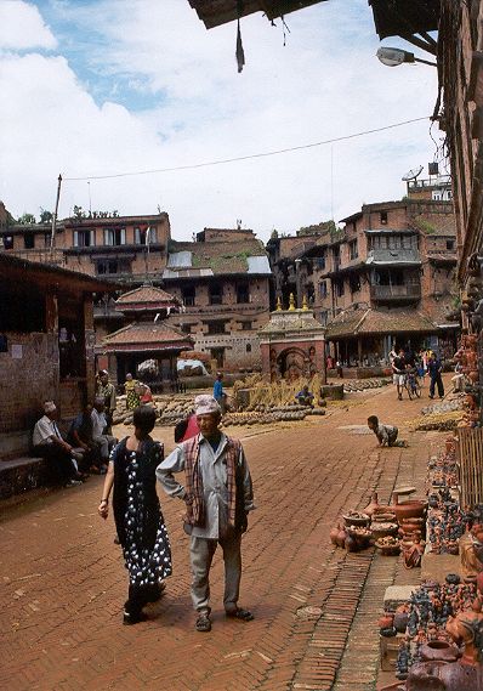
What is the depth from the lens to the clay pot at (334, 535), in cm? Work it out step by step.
Edges: (338, 524), (335, 547)
Real size parallel to the image plane ≈ 26.6 cm
Size in pixels = √((338 − 335)² + (547 − 524)²) = 23 px
Focal length ≈ 640 px
Depth = focal length × real size / size in pixels = 640 × 26.6 / 23 = 740.2 cm
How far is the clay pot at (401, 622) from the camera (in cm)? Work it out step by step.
Edges: (400, 612), (400, 633)
Real size parallel to the image plane ≈ 14.2 cm
Size in pixels = 633 − 612 = 21 px
Depth = focal length × real size / size in pixels = 640 × 14.2 / 21 = 432.8 cm
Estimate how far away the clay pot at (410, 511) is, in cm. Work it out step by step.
Edges: (394, 513), (427, 506)
Real size parallel to the image plane ≈ 38.4 cm
Size in pixels = √((427 − 394)² + (513 − 506)²) = 34 px
Depth = focal length × real size / size in pixels = 640 × 38.4 / 34 = 722.8 cm
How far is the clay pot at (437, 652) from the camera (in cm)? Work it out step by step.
Edges: (420, 652), (460, 654)
Real size parallel to the image plane ≈ 22.2 cm
Size in pixels = √((460 − 420)² + (654 − 652)²) = 40 px
Depth = focal length × real size / size in pixels = 640 × 22.2 / 40 = 355.2 cm
